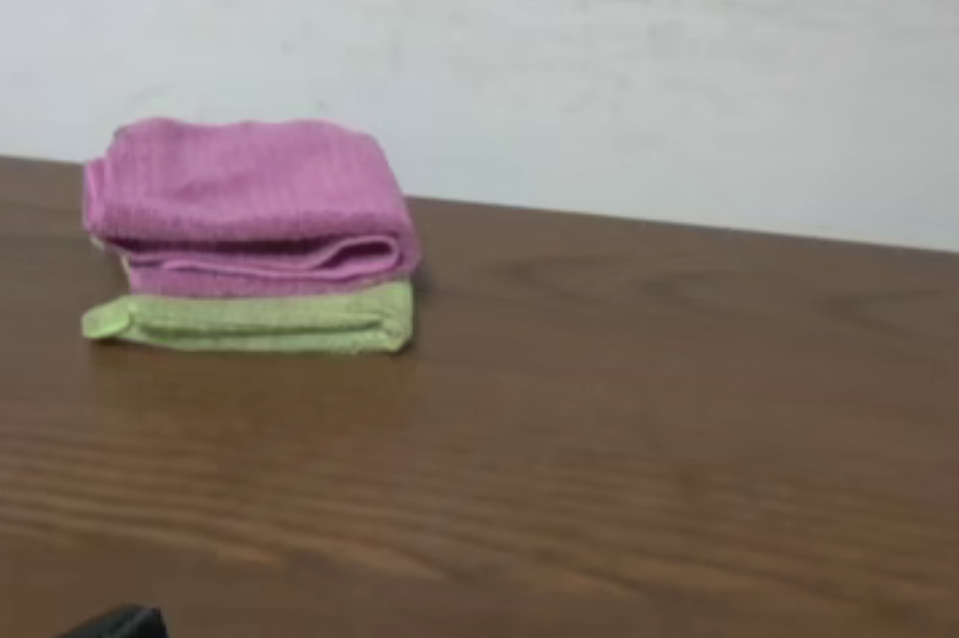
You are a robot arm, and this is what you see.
<question>Judging by the image, how wide do you think the purple cloth seen at (x=247, y=210) is?
[A] 15.2 cm
[B] 25.5 cm
[C] 43.0 cm
[D] 9.0 cm</question>
<answer>A</answer>
<question>distance from camera to the lime-green cloth seen at (x=349, y=323)?
[A] 43.9 cm
[B] 82.0 cm</question>
<answer>A</answer>
